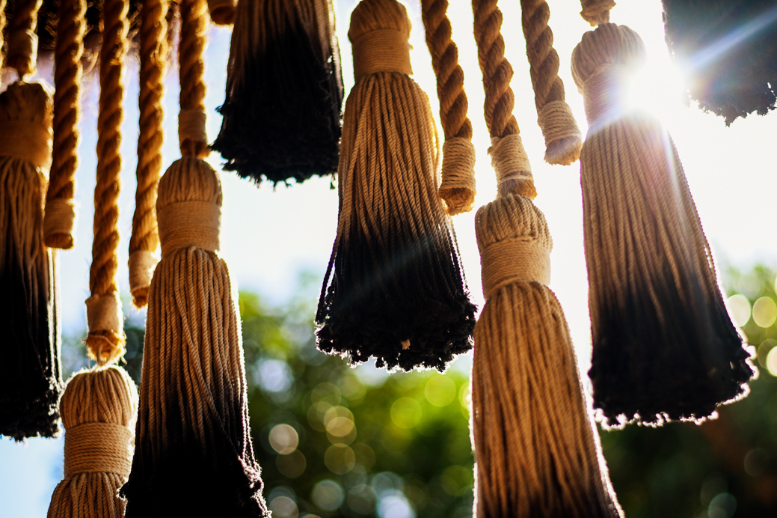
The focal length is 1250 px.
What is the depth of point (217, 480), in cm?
51.5
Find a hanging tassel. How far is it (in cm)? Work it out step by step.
Pixel: (647, 258)
Opposite edges: (607, 10), (679, 419)
Apparent size = √((679 − 607)² + (419 − 10)²) = 415 px
Physical size ≈ 16.5 cm
Depth = focal length × physical size / apparent size = 1250 × 16.5 / 415 = 49.7 cm
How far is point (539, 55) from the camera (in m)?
0.527
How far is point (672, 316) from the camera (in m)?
0.492
